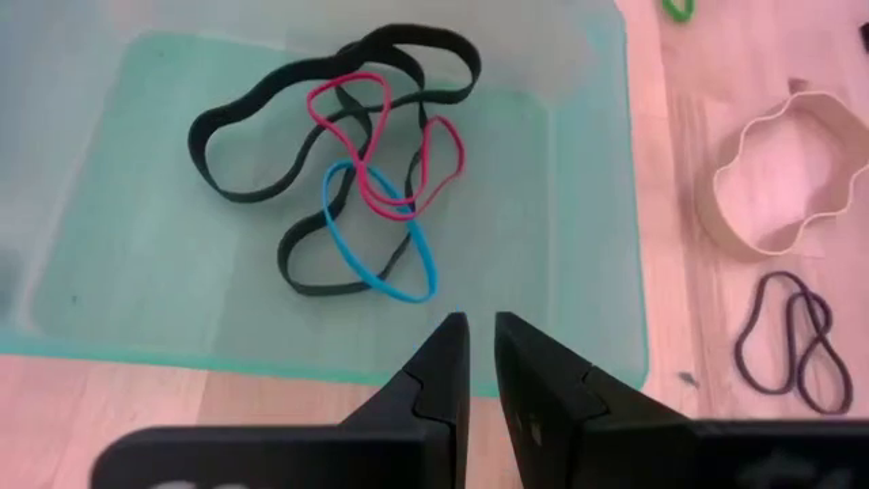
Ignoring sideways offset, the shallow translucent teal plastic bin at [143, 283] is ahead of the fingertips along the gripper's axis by 8.0 centimeters.
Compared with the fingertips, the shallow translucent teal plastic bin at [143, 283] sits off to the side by 14.2 centimeters to the left.
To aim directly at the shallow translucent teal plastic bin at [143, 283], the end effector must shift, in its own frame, down.
